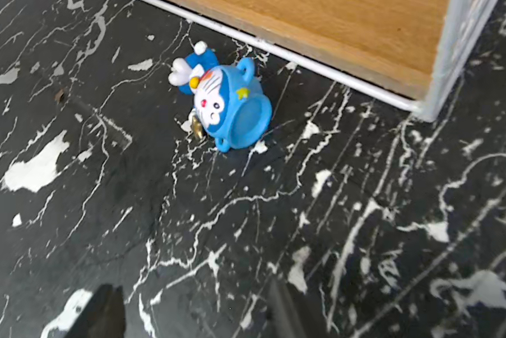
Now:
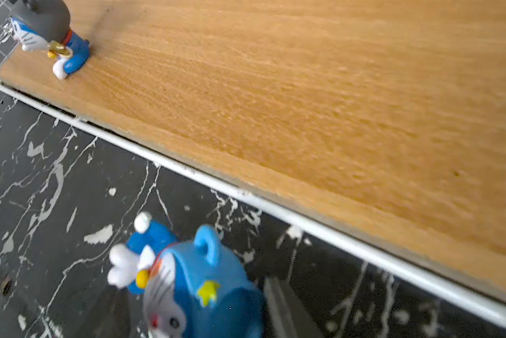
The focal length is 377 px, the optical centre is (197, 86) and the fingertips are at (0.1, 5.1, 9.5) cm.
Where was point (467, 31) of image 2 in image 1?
out of view
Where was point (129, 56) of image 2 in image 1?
out of view
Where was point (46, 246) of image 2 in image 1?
[94, 71]
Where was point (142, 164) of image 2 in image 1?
[176, 20]
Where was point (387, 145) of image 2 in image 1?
[362, 12]
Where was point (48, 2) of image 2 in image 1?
out of view
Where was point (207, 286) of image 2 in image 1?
[242, 89]
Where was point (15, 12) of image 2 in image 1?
out of view
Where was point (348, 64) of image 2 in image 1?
out of view
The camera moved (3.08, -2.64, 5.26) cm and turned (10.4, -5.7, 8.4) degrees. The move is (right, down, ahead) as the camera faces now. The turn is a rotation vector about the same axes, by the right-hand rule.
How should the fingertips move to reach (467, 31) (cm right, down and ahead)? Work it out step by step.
Same point in image 1: out of view, so can't triangulate
Estimated depth ≈ 10.8 cm
Right of the camera = (x − centre x) × depth / focal length = (467 − 197) × 10.8 / 377 = 7.7 cm
Down from the camera = (y − centre y) × depth / focal length = (31 − 86) × 10.8 / 377 = -1.6 cm
Offset = (right, down, depth) − fingertips = (7.7, -1.6, 10.8) − (0.1, 5.1, 9.5) = (7.6, -6.7, 1.3) cm
Would closing now pinch that exact spot? no
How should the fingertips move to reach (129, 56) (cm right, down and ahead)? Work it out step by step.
Same point in image 1: out of view, so can't triangulate
Estimated depth ≈ 18.8 cm
Right of the camera = (x − centre x) × depth / focal length = (129 − 197) × 18.8 / 377 = -3.4 cm
Down from the camera = (y − centre y) × depth / focal length = (56 − 86) × 18.8 / 377 = -1.5 cm
Offset = (right, down, depth) − fingertips = (-3.4, -1.5, 18.8) − (0.1, 5.1, 9.5) = (-3.5, -6.6, 9.3) cm
Would closing now pinch that exact spot? no
